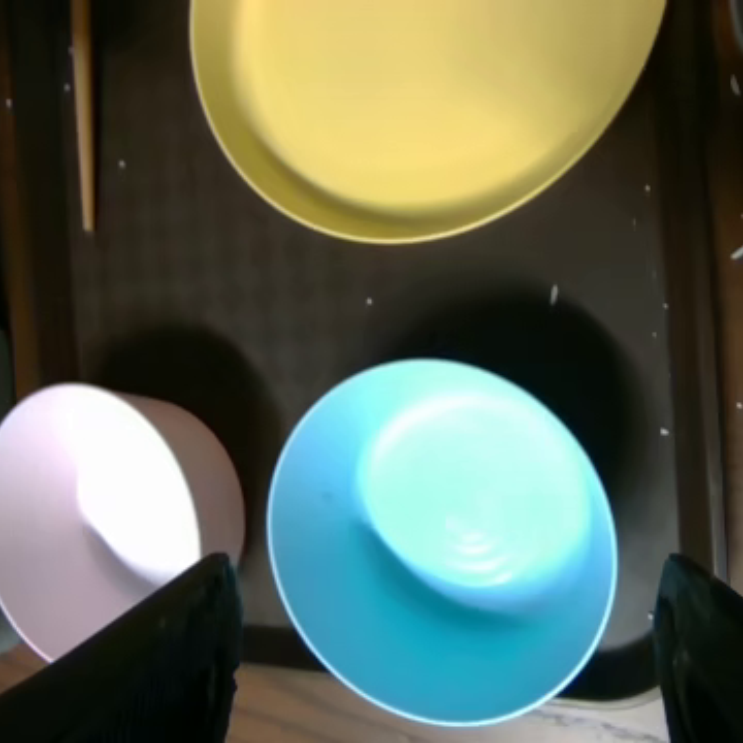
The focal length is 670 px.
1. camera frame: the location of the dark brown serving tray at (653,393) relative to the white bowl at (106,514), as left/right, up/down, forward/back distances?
right: 23.4 cm, up: 6.1 cm and back: 8.3 cm
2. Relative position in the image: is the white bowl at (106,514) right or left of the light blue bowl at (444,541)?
left
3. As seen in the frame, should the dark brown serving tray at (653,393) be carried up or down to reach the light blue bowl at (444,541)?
down
